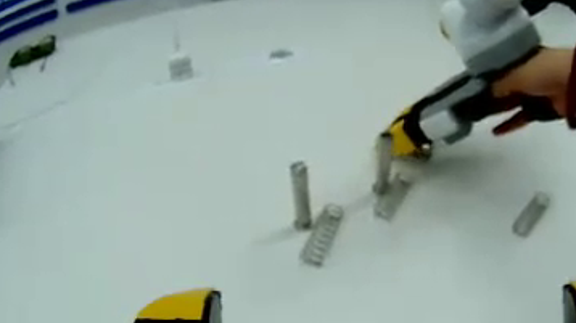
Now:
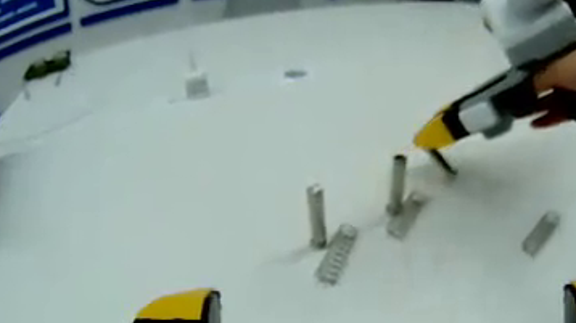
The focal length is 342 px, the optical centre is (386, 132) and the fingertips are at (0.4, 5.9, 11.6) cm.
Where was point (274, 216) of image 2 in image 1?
[258, 196]
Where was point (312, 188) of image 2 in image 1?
[296, 166]
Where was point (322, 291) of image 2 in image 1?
[308, 274]
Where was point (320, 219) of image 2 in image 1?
[305, 199]
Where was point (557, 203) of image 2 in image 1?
[547, 184]
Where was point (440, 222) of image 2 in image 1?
[428, 203]
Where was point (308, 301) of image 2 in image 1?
[294, 284]
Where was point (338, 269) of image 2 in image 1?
[323, 251]
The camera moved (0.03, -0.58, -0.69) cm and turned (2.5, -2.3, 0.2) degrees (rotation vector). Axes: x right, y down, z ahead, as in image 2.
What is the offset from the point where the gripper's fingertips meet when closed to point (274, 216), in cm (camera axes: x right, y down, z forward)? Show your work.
Same point in image 1: (258, 196)
Lens distortion: small
With the camera's turn undone = (258, 196) rotated by (-2.5, 2.3, -0.2) degrees = (273, 211)
Disparity in y = 211 - 216 = -5 px, too small to triangulate
Depth ~ 28.6 cm
Right of the camera ~ -10.0 cm
Down from the camera ~ 7.5 cm
From the fingertips = (right, down, depth) - fingertips = (-10.0, 7.5, 28.6) - (0.4, 5.9, 11.6) = (-10.4, 1.6, 17.0) cm
Is that point where the fingertips would close? no
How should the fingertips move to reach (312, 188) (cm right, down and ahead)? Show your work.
Same point in image 1: (296, 166)
Lens distortion: small
With the camera's turn undone = (296, 166) rotated by (-2.5, 2.3, -0.2) degrees = (310, 181)
Disparity in y = 181 - 188 = -7 px, too small to triangulate
Depth ~ 23.4 cm
Right of the camera ~ -5.2 cm
Down from the camera ~ 4.0 cm
From the fingertips = (right, down, depth) - fingertips = (-5.2, 4.0, 23.4) - (0.4, 5.9, 11.6) = (-5.6, -1.9, 11.8) cm
Is that point where the fingertips would close? no
